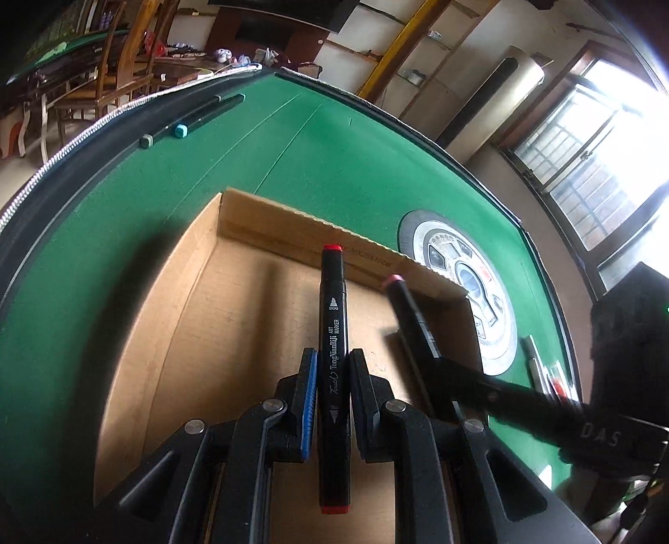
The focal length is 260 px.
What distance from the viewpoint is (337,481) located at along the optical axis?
0.082 m

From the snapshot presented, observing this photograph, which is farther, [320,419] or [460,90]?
[460,90]

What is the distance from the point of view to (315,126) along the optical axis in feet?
1.055

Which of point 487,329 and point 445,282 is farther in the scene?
point 487,329

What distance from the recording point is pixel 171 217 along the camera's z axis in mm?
151

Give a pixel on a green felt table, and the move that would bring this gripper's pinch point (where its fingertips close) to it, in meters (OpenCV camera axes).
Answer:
[313, 158], offset (-0.019, -0.183, 0.137)

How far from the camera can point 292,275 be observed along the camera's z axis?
0.169 metres

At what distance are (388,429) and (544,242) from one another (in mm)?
1601

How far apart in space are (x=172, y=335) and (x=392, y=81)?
7.776 feet

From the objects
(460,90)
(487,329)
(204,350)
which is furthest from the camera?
(460,90)

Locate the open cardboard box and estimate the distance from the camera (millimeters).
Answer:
[234,293], 145 millimeters

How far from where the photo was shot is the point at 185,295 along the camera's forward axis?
124 mm

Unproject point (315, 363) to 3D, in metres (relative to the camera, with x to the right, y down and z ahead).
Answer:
(-0.006, 0.033, 0.110)

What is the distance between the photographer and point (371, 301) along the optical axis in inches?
7.36

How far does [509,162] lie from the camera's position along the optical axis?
142.9 cm

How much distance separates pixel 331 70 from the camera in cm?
163.4

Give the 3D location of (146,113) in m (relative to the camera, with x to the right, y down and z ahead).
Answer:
(-0.203, -0.193, 0.177)

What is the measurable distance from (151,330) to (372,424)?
97 millimetres

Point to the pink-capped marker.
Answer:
(407,310)

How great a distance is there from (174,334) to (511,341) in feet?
1.187
